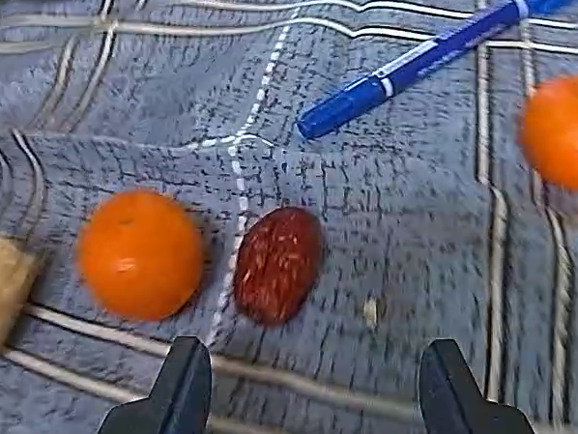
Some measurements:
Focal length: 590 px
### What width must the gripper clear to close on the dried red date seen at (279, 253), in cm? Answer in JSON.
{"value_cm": 2.0}

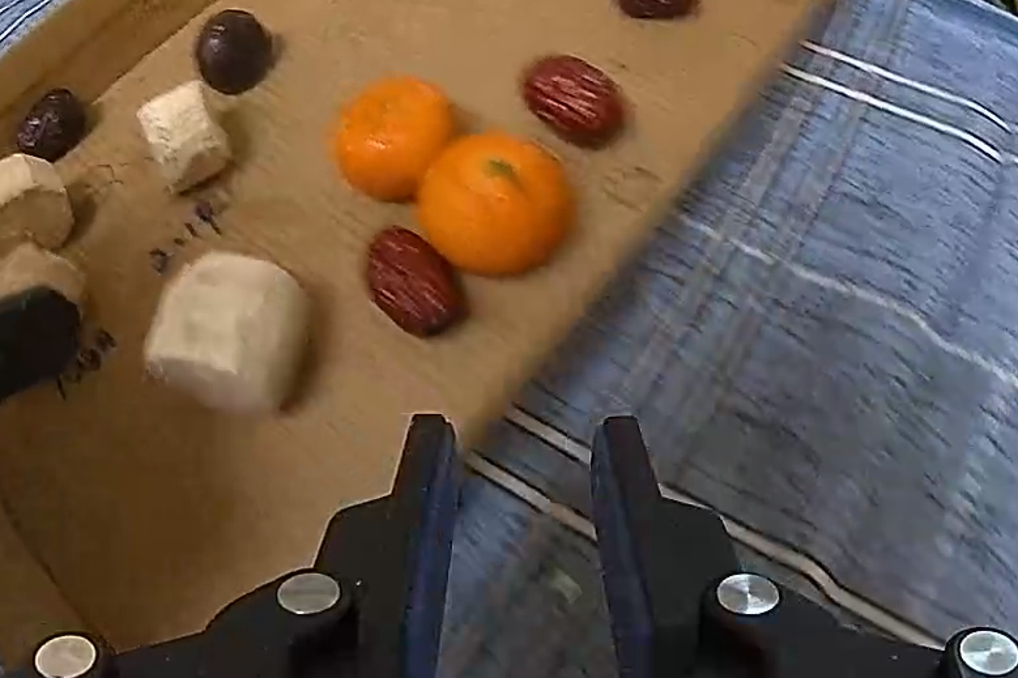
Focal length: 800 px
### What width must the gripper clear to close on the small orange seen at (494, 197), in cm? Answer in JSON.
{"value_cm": 3.7}

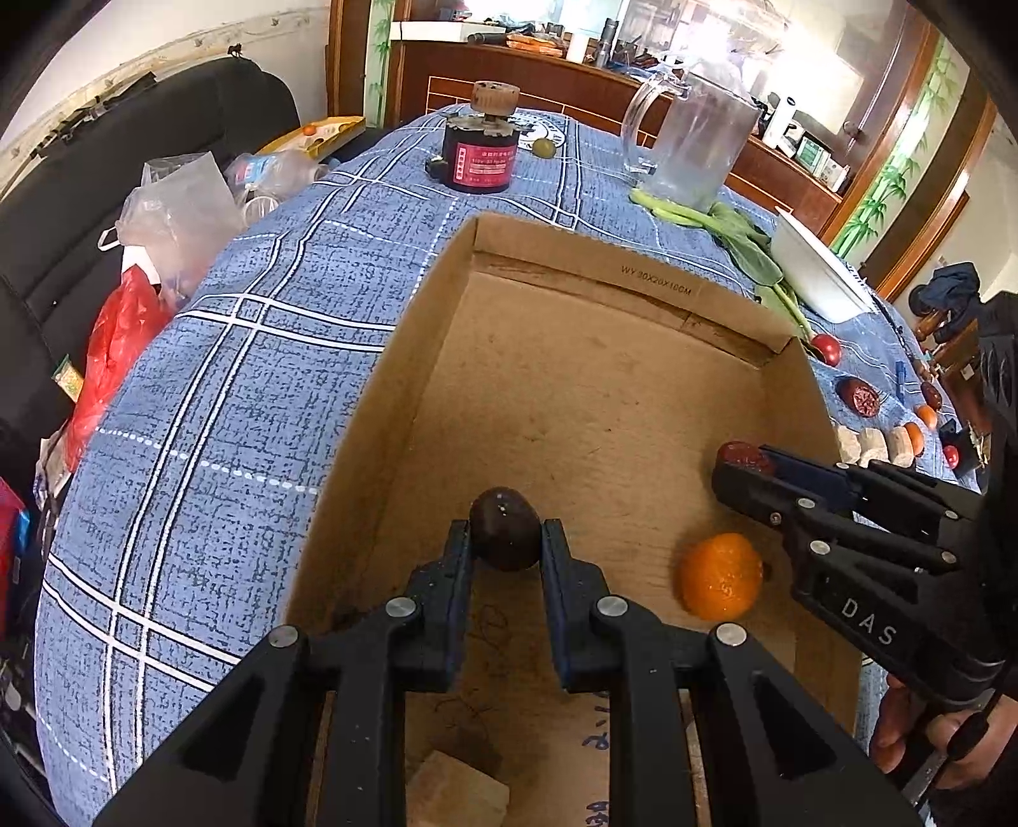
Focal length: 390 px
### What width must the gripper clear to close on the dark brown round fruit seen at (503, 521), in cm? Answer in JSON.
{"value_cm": 2.1}

